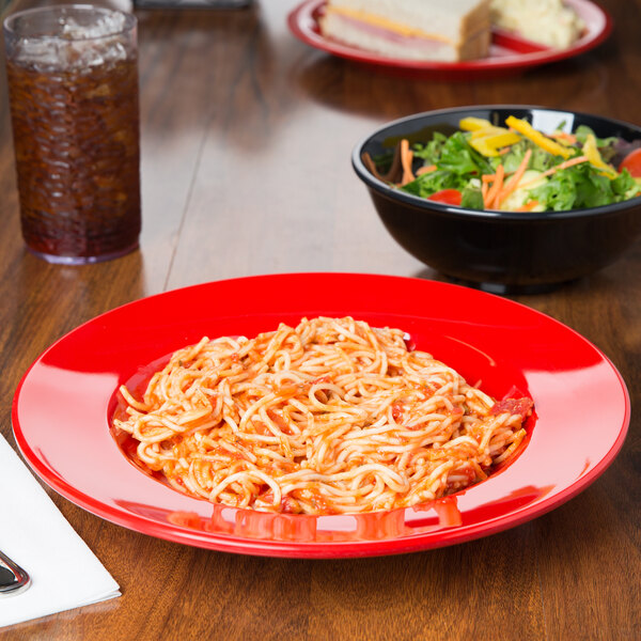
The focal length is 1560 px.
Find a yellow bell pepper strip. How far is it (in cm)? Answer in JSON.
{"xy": [537, 137], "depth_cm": 88.2}
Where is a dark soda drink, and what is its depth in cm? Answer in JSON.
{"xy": [76, 137], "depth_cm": 83.9}
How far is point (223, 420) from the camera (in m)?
0.69
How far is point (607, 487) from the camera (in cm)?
69.7
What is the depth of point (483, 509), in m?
0.61
